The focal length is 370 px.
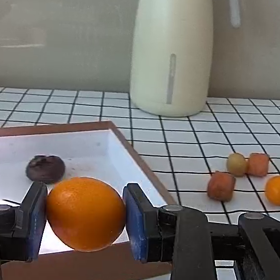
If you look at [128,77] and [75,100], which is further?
[128,77]

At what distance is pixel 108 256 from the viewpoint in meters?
0.258

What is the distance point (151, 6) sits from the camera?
1.764ft

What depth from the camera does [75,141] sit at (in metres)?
0.440

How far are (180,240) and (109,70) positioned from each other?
0.632 meters

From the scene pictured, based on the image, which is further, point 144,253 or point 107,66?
point 107,66

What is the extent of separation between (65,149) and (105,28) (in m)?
0.316

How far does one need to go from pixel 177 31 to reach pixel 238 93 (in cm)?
24.7

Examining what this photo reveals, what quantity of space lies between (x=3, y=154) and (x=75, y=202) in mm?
310

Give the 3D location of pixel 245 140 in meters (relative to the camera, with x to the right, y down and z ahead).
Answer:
(0.157, 0.003, 0.539)

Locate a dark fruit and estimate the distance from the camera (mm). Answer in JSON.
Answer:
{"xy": [45, 168], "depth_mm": 382}

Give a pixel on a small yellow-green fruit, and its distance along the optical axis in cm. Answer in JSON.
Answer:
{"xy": [236, 163], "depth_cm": 43.5}

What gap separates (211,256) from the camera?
0.082 m

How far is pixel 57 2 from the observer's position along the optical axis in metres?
0.641

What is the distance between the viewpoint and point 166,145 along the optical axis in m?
0.509

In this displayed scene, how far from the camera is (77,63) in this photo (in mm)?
690

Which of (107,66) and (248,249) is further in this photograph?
(107,66)

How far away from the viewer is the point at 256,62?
0.703m

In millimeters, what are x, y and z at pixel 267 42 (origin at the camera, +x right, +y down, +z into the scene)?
(257, -185, 688)

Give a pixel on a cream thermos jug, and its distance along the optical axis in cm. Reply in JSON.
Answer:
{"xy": [173, 32], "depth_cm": 53.9}
